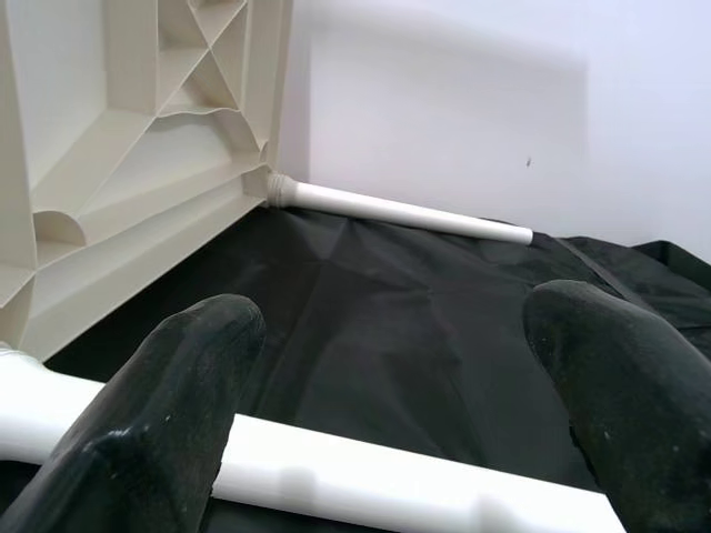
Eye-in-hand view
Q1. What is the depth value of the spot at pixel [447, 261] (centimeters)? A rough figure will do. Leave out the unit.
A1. 50

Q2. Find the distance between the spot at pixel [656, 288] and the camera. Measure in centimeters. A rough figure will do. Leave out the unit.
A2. 54

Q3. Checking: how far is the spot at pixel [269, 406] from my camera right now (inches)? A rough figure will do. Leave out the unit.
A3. 10

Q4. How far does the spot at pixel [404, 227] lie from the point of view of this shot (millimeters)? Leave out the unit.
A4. 562

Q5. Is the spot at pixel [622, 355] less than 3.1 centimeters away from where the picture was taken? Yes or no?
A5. No

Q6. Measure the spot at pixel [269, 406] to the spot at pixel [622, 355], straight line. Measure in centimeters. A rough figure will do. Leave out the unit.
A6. 22

